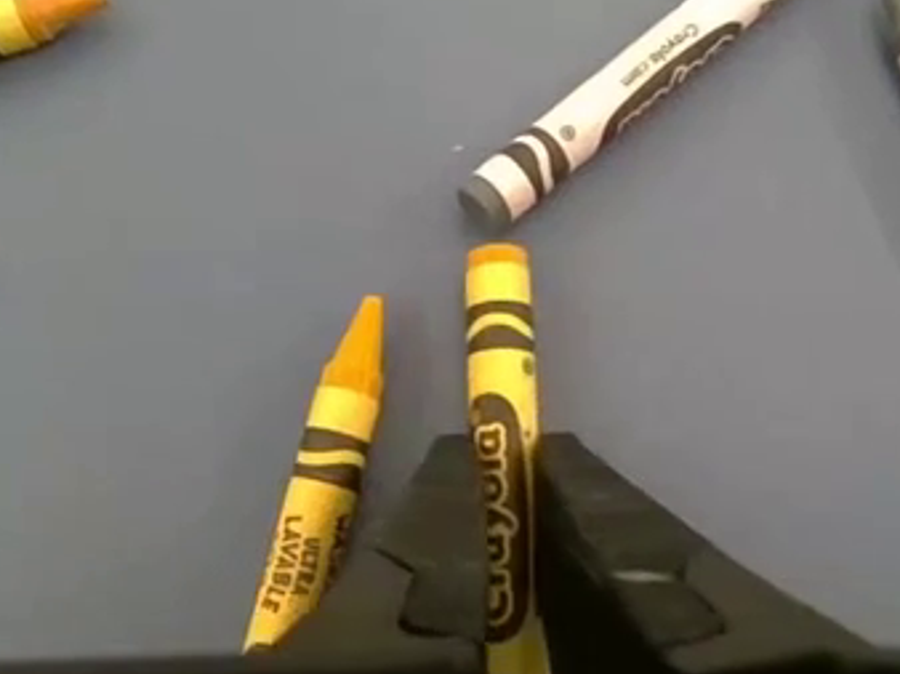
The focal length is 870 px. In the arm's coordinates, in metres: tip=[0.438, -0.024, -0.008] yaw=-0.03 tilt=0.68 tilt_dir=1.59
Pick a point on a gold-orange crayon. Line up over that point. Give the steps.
Gold-orange crayon: pixel (320, 467)
Spot straight below the gripper: (512, 490)
Error right in the picture ≈ -0.023 m
Error up in the picture ≈ 0.002 m
Picture right, in the arm's axes = (cos(yaw), sin(yaw)) = (cos(-0.03), sin(-0.03)) = (1.000, -0.030)
Picture up, in the arm's axes = (-sin(yaw), cos(yaw)) = (0.030, 1.000)
Move = error right · picture right + error up · picture up = -0.023 · (1.000, -0.030) + 0.002 · (0.030, 1.000) = (-0.023, 0.003) m
Target = tip + move = (0.438, -0.024) + (-0.023, 0.003) = (0.415, -0.021) m
Distance to move = √((-0.023)² + 0.003²) = 0.023 m
Lined up to begin with (within 0.02 m)? 0.023 ≥ 0.02, so no
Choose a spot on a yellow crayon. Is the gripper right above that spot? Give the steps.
Yellow crayon: pixel (496, 347)
Spot straight below the gripper: (512, 490)
Error right in the picture ≈ -0.002 m
Error up in the picture ≈ 0.016 m
Picture right, in the arm's axes = (cos(yaw), sin(yaw)) = (cos(-0.03), sin(-0.03)) = (1.000, -0.030)
Picture up, in the arm's axes = (-sin(yaw), cos(yaw)) = (0.030, 1.000)
Move = error right · picture right + error up · picture up = -0.002 · (1.000, -0.030) + 0.016 · (0.030, 1.000) = (-0.002, 0.016) m
Target = tip + move = (0.438, -0.024) + (-0.002, 0.016) = (0.436, -0.008) m
Distance to move = √((-0.002)² + 0.016²) = 0.016 m
Lined up (within 0.02 m)? 0.016 < 0.02, so yes
